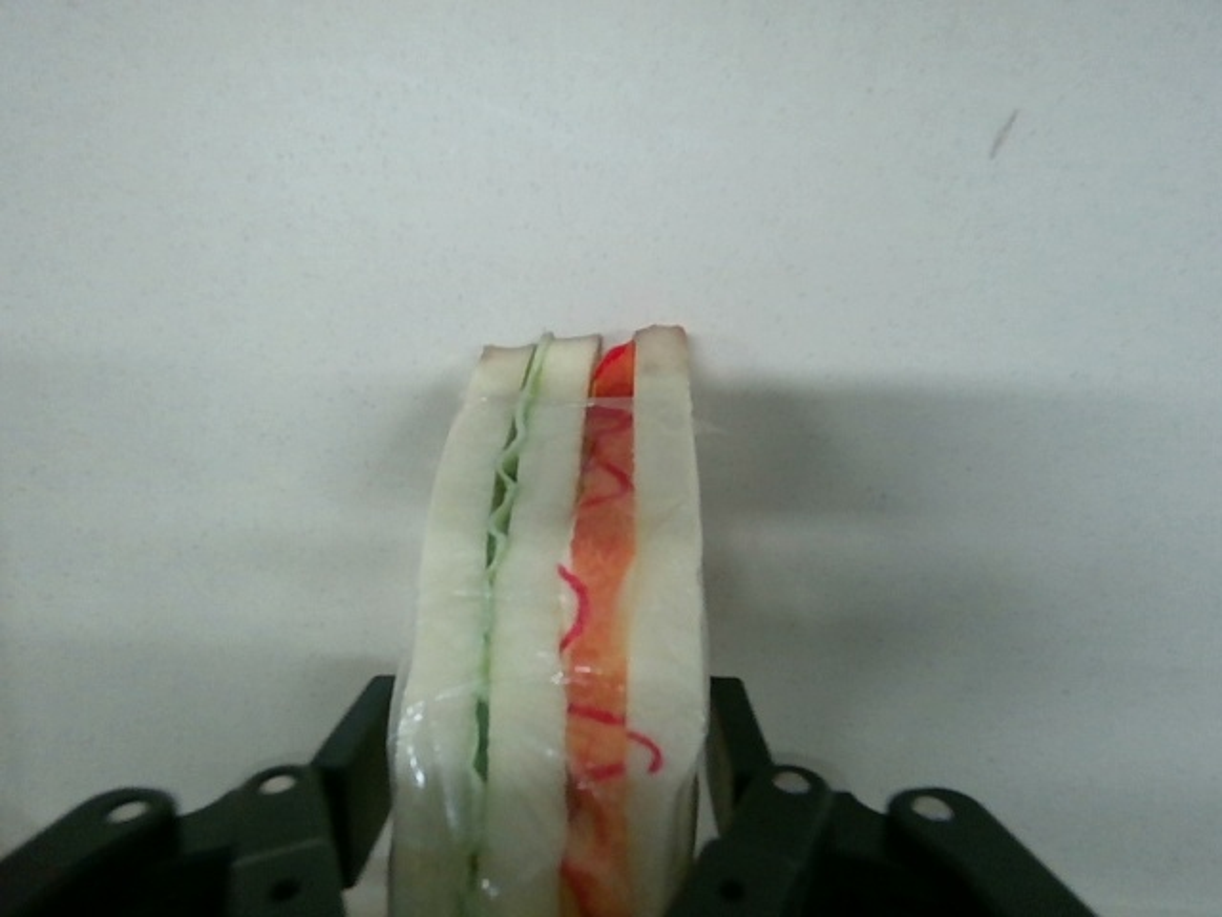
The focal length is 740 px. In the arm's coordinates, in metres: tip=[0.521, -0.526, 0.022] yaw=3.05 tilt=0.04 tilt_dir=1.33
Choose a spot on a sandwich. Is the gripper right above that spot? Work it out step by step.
Sandwich: at (562, 631)
Where the gripper would land: (561, 705)
Offset right in the image ≈ 0.004 m
Offset up in the image ≈ 0.034 m
Image right, in the arm's axes = (cos(yaw), sin(yaw)) = (cos(3.05), sin(3.05)) = (-0.996, 0.091)
Image up, in the arm's axes = (-sin(yaw), cos(yaw)) = (-0.091, -0.996)
Move = offset right × image right + offset up × image up = 0.004 × (-0.996, 0.091) + 0.034 × (-0.091, -0.996) = (-0.007, -0.034) m
Target = tip + move = (0.521, -0.526) + (-0.007, -0.034) = (0.514, -0.560) m
Distance to move = √((-0.007)² + (-0.034)²) = 0.035 m
Lined up (within 0.02 m)? 0.035 ≥ 0.02, so no
